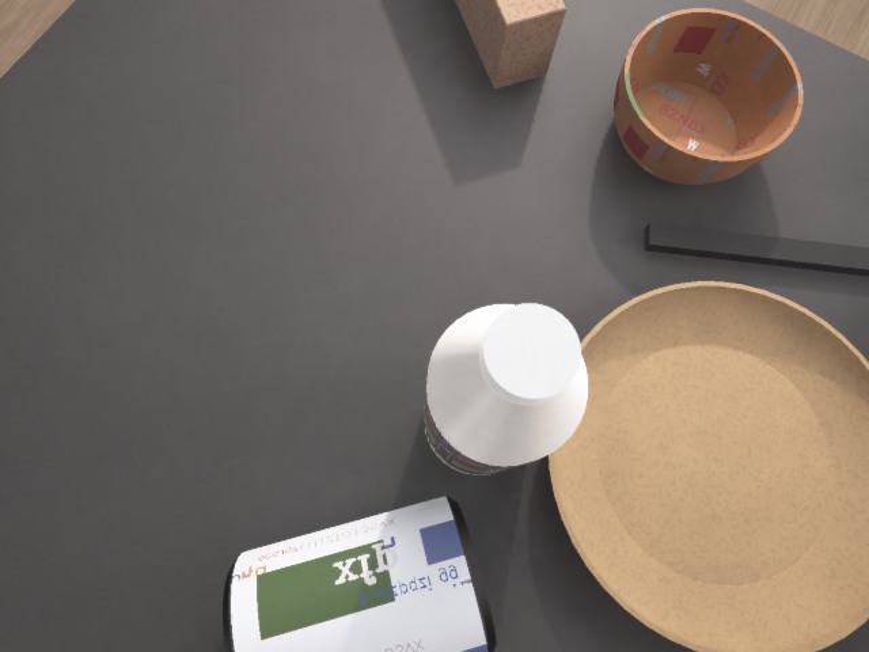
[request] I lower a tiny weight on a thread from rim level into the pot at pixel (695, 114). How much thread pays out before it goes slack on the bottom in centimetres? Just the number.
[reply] 4.8
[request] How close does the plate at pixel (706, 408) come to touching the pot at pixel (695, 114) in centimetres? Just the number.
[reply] 6.4
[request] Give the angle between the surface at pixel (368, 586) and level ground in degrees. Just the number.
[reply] 17
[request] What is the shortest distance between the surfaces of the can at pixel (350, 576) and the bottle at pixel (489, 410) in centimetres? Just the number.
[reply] 1.5
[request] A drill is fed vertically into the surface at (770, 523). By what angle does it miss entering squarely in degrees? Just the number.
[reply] 0
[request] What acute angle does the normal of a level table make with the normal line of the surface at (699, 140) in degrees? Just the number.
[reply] 0
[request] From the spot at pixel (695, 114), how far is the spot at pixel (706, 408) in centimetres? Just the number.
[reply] 19.8
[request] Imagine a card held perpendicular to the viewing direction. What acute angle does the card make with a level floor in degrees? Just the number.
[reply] 16
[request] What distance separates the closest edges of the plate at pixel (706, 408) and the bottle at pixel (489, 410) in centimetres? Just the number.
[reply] 0.5
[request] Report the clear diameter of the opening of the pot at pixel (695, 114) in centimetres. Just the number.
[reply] 10.0
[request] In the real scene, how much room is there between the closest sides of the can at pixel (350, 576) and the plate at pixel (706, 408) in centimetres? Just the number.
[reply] 5.1
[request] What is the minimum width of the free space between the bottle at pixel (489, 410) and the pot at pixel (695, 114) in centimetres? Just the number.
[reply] 15.2
